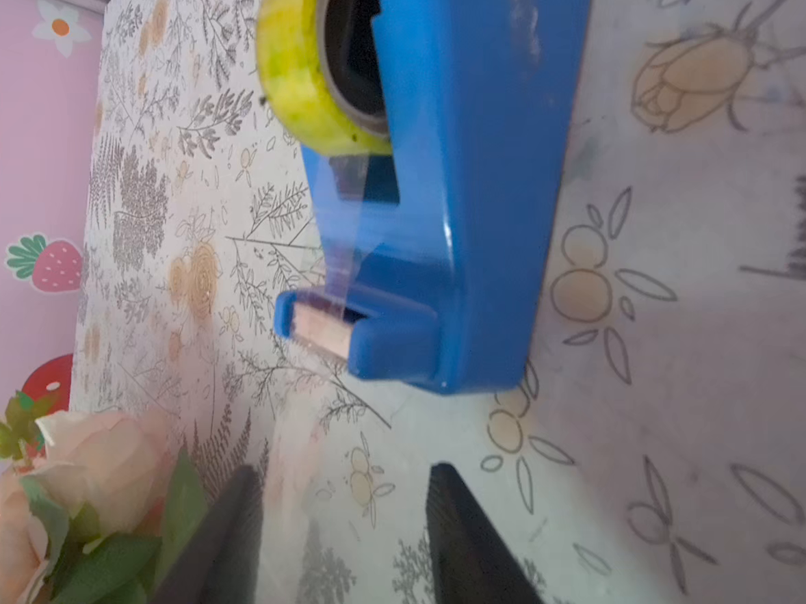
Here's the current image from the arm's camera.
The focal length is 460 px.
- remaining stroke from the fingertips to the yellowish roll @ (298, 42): 2.9cm
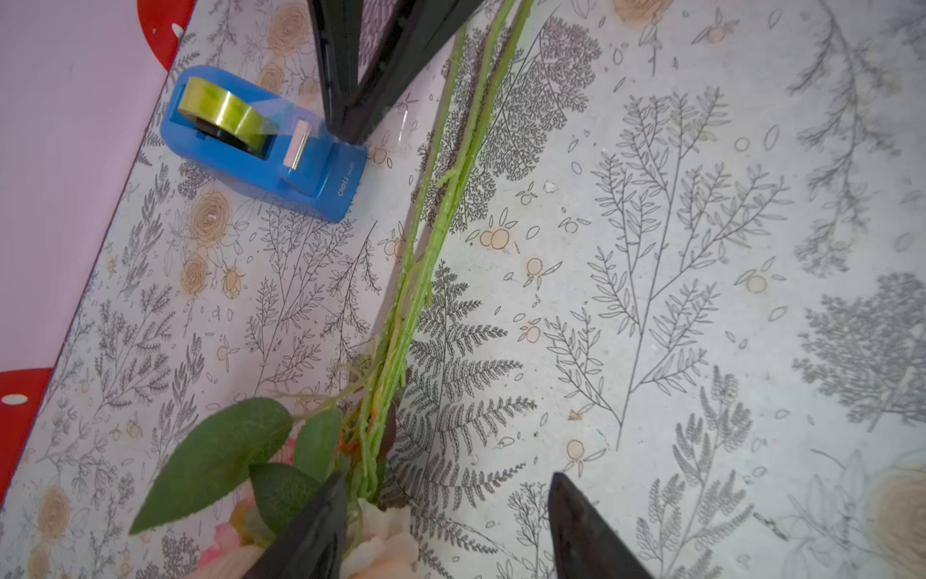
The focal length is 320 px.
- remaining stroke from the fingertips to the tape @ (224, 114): 13.7cm
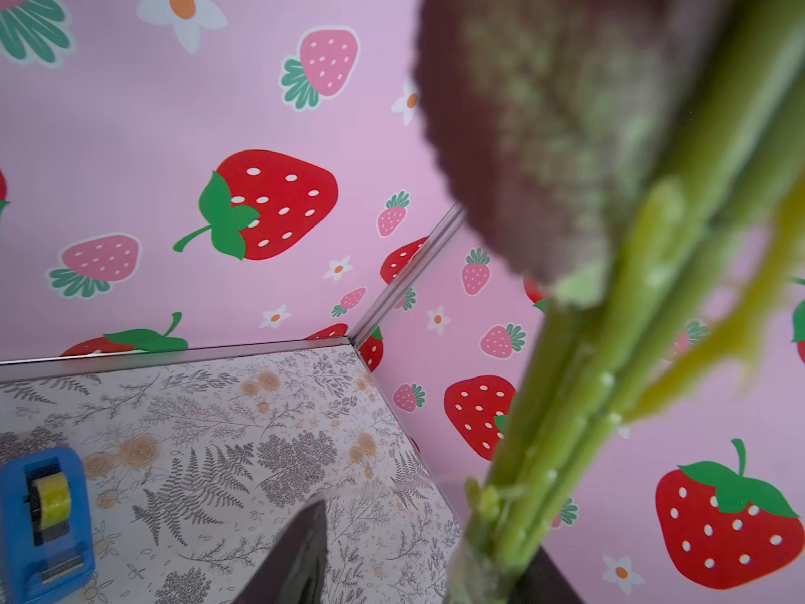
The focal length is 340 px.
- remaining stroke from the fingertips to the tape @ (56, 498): 13.7cm
